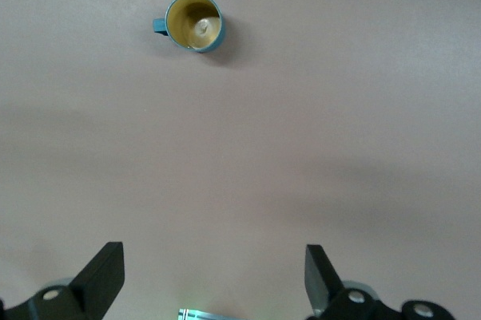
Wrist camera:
1. does the tool need to go right to center on the handle at [158, 23]
no
2. Quick check: fingertips to the handle at [158, 23], along the approach axis, how far?
Something like 32.7 centimetres.
3. How much up or down, in gripper terms, separates the jaws' aim from the handle at [158, 23]?
Go 19.7 centimetres up.
